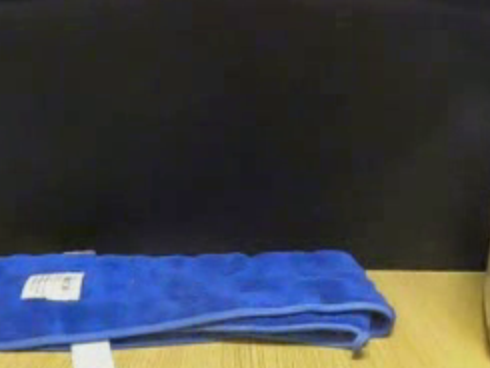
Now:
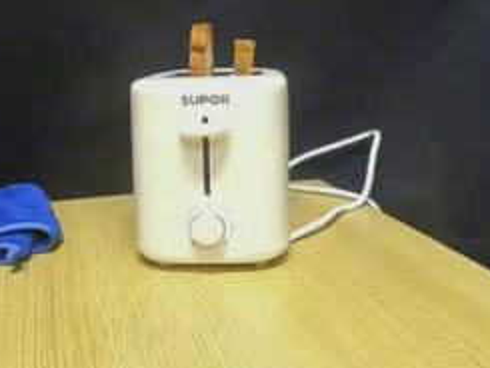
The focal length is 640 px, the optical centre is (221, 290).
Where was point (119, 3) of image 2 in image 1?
[452, 61]
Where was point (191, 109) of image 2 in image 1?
out of view
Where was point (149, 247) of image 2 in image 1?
out of view
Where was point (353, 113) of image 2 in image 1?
out of view
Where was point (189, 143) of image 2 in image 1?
out of view
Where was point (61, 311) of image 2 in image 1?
out of view
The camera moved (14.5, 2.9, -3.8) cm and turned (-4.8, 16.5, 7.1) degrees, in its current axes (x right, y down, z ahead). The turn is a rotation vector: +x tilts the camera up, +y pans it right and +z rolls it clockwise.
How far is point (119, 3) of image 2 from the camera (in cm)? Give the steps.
In image 1: (452, 61)
Lens distortion: too large to triangulate
Depth: about 61.9 cm
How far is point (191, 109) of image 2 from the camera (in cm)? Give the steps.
In image 1: out of view, so can't triangulate
Depth: about 47.1 cm
